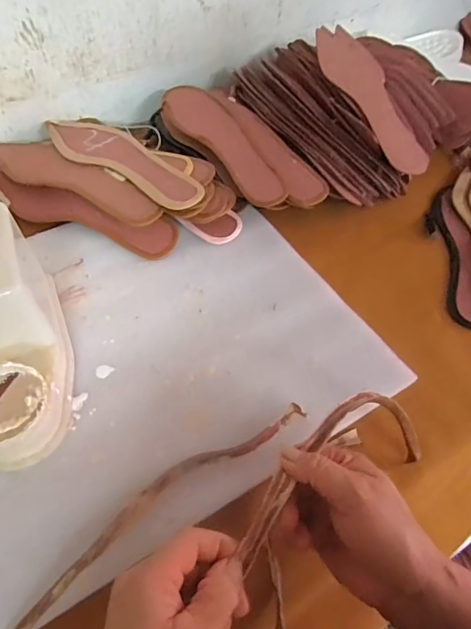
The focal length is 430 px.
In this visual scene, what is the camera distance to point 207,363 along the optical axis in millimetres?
409

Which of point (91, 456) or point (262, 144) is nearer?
point (91, 456)

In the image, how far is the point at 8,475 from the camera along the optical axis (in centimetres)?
34.3

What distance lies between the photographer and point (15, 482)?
34.2 cm

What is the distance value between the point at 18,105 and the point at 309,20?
467 mm

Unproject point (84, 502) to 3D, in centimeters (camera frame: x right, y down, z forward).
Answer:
(-12.1, 15.0, 34.1)

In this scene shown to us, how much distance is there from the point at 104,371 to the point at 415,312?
0.326m

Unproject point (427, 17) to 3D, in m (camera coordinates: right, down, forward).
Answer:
(0.368, -0.568, 0.817)

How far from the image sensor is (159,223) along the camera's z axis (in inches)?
19.34

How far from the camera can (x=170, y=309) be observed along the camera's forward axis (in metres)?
0.443

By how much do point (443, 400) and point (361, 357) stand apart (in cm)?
8.2

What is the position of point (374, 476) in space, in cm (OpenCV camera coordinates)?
(8.7, 10.2, 26.8)

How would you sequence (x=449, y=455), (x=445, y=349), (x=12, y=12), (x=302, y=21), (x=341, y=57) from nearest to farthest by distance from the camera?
(x=449, y=455)
(x=445, y=349)
(x=12, y=12)
(x=341, y=57)
(x=302, y=21)

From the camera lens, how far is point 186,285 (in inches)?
18.17

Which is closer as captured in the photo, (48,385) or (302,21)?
(48,385)

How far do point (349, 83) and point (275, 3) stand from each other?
19.8 cm

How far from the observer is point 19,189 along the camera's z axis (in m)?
0.519

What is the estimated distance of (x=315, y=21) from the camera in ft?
2.273

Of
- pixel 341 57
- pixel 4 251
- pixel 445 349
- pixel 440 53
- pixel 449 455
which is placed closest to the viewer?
pixel 4 251

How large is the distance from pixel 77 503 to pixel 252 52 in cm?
66.3

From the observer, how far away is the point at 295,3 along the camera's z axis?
2.136ft

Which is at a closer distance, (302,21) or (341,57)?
(341,57)

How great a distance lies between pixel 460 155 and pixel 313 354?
1.362ft
